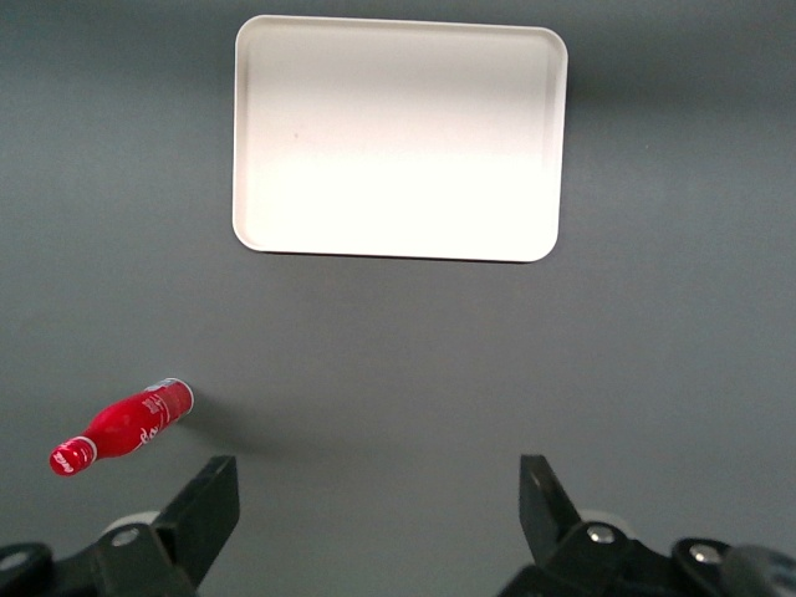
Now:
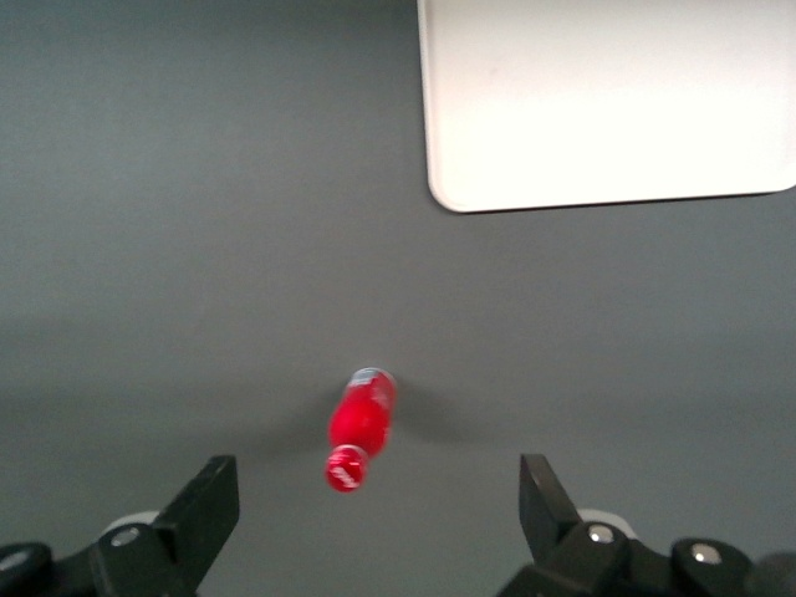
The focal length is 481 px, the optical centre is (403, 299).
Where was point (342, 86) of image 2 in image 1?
[166, 134]
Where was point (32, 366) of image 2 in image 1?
out of view
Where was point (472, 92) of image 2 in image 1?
[275, 150]
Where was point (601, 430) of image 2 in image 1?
[375, 455]
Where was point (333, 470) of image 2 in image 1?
[56, 456]
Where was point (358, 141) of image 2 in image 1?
[177, 181]
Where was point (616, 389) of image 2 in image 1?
[389, 419]
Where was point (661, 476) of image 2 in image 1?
[427, 502]
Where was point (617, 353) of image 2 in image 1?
[391, 387]
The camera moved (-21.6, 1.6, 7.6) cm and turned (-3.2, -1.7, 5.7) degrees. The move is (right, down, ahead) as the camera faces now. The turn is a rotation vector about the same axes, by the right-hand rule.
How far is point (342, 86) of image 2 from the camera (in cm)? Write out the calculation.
Match in image 1: (166, 134)
Lens distortion: small
Corrected for the turn = (166, 134) rotated by (3.2, 1.7, -5.7) degrees = (163, 130)
Shift in x = 163 - 342 = -179 px
Pixels from centre = 163 - 403 = -240 px
Depth = (focal length * move right - pixels from centre * move ahead) / shift = (481 * (-21.6) - (-240) * 7.6) / (-179) = (-10389.6 - (-1824)) / (-179) = -8565.6 / (-179) = 47.9 cm
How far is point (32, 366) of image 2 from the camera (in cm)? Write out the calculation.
Match in image 1: out of view, so can't triangulate
Depth: about 51.6 cm
